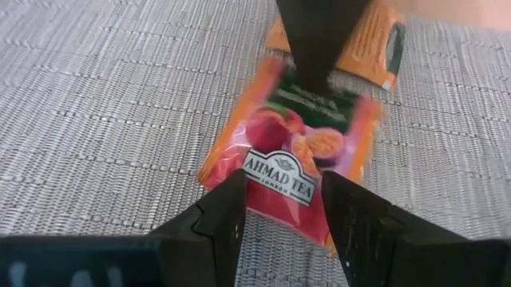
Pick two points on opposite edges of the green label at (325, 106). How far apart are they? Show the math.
True span ≈ 3.7 cm
Edge pixels: (277, 88), (352, 117)
Span in the image = √((352 − 277)² + (117 − 88)²) = 80 px
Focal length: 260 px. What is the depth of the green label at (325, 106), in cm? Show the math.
Distance from the camera = focal length × true span ÷ span in the image = 260 × 3.7 ÷ 80 = 12.0 cm
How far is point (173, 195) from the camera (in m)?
0.102
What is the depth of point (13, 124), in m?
0.108
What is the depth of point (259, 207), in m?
0.099
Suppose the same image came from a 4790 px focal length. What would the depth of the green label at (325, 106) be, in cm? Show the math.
Distance from the camera = focal length × true span ÷ span in the image = 4790 × 3.7 ÷ 80 = 221.5 cm
